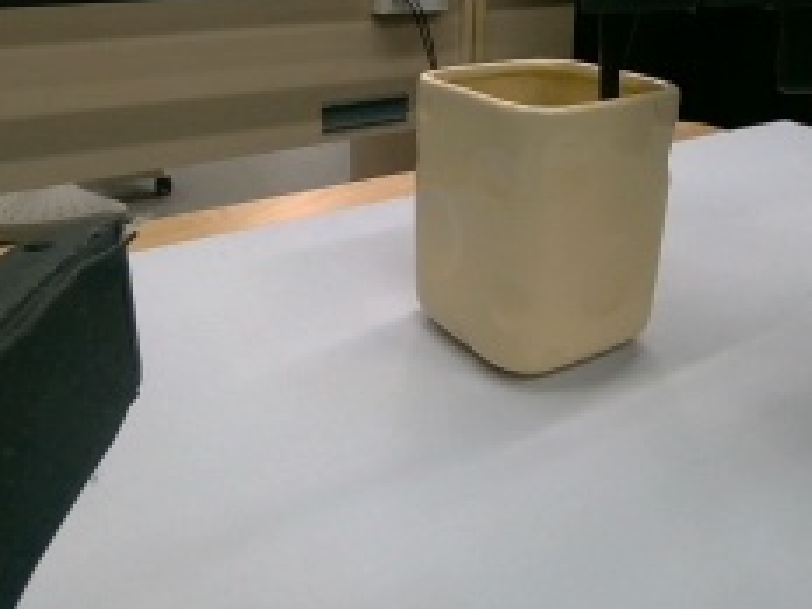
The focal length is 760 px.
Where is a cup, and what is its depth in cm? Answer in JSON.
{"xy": [551, 215], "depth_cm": 26.7}
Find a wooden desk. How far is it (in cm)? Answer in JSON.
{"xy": [190, 43], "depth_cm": 140.7}
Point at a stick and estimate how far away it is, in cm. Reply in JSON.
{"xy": [607, 78], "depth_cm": 29.0}
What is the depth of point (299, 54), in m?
1.521
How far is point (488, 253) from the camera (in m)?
0.284
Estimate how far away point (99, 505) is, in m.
0.232
